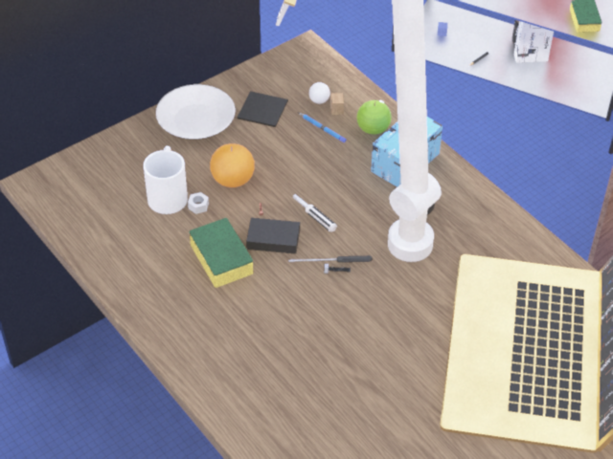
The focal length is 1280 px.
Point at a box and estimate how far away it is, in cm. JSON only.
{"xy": [273, 235], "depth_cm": 218.9}
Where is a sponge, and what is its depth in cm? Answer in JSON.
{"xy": [221, 252], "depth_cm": 214.5}
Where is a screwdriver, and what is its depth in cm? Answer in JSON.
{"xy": [317, 214], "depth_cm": 223.1}
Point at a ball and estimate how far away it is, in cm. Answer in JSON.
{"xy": [319, 93], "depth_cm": 241.6}
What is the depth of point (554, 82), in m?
3.657
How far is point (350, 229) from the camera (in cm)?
223.2
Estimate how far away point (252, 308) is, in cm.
211.3
